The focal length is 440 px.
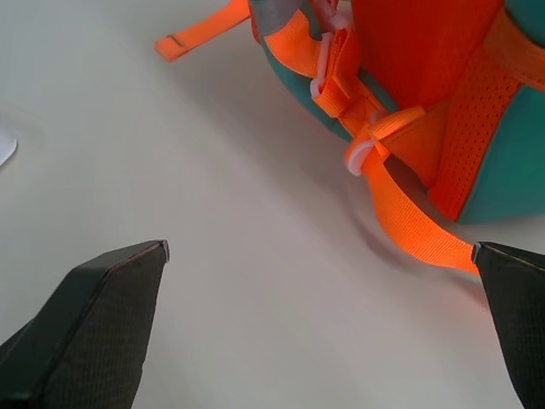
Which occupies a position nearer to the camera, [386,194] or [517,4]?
[517,4]

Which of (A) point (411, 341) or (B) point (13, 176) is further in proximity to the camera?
(B) point (13, 176)

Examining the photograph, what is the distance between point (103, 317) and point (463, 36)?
131mm

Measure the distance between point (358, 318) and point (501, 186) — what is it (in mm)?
76

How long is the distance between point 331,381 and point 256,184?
0.345 feet

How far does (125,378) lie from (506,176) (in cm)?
13.9

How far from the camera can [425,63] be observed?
15.6 centimetres

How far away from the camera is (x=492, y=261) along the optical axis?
9.2 cm

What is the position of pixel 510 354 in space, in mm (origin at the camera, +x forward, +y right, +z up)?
(82, 46, -29)

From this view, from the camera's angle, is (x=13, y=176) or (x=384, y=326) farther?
(x=13, y=176)

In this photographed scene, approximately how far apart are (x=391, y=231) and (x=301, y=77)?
0.083 meters

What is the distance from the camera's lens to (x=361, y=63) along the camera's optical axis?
20.4cm

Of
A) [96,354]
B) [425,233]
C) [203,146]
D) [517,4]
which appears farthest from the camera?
[203,146]

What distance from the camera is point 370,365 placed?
165 millimetres

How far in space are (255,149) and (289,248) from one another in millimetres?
66

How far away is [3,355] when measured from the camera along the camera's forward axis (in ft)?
0.198

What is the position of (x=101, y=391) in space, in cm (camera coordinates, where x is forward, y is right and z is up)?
(6.8, -2.7, -2.9)

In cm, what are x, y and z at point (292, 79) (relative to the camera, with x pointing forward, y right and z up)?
(20.6, 1.0, 5.9)

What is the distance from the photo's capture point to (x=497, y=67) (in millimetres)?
127

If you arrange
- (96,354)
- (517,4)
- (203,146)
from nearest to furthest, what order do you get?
1. (96,354)
2. (517,4)
3. (203,146)

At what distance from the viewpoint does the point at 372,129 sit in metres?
0.175

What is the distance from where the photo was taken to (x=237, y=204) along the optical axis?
0.726 feet

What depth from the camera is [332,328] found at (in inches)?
6.97
